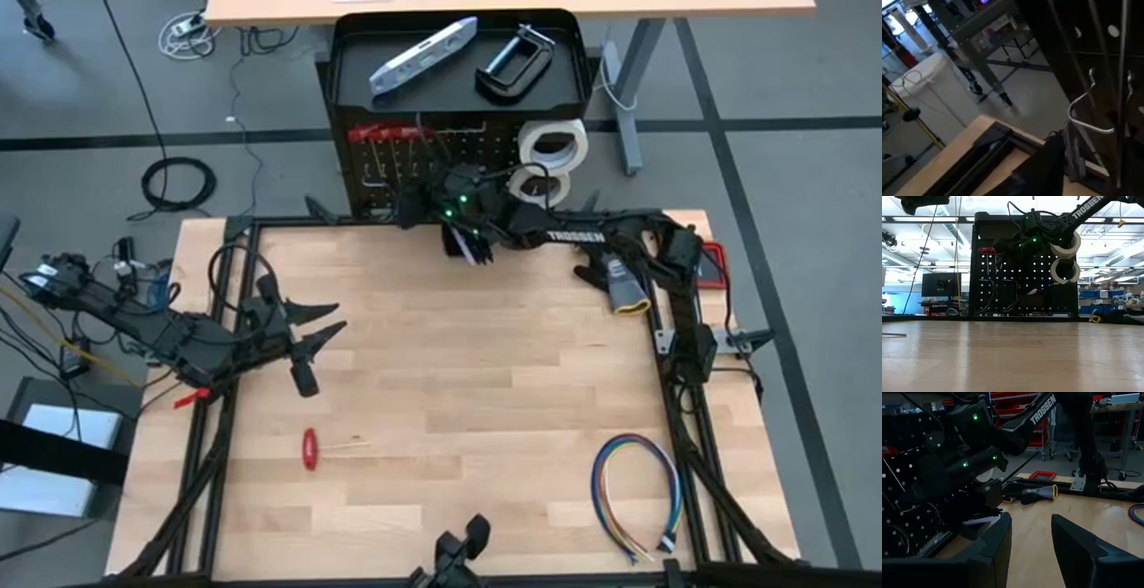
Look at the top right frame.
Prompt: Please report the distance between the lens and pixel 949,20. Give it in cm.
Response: ~197.1 cm

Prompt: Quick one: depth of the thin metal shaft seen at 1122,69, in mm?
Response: ~165 mm

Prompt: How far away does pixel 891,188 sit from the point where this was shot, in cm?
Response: ~222.4 cm

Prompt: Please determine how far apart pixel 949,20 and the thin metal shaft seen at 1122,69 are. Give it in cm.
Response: ~193.0 cm

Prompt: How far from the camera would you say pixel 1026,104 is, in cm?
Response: ~212.4 cm

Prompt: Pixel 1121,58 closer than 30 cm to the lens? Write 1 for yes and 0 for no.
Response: 1

